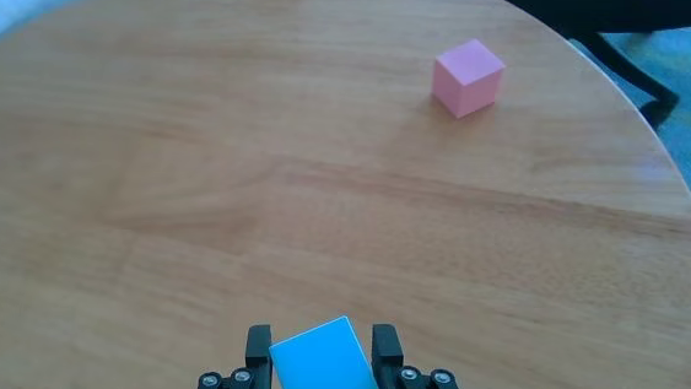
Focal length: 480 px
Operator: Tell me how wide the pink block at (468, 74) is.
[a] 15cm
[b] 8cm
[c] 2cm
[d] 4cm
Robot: [d]
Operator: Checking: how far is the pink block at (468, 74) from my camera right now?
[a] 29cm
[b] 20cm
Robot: [a]
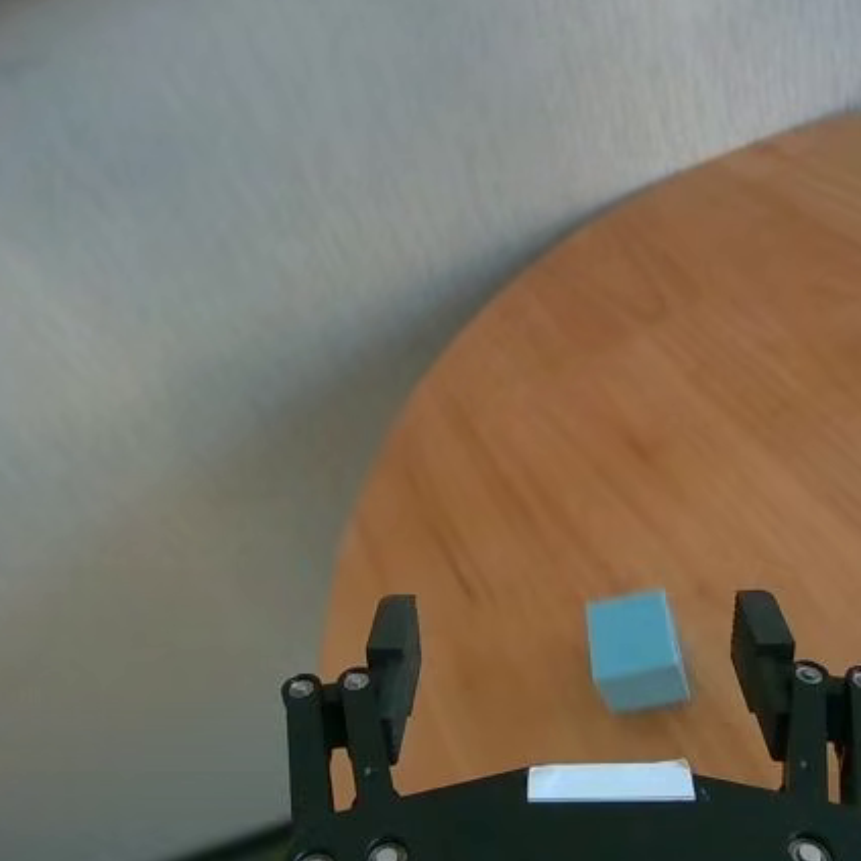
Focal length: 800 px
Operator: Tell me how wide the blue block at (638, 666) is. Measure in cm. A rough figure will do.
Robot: 3cm.
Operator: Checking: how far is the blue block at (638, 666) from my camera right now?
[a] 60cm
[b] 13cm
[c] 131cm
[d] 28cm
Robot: [d]
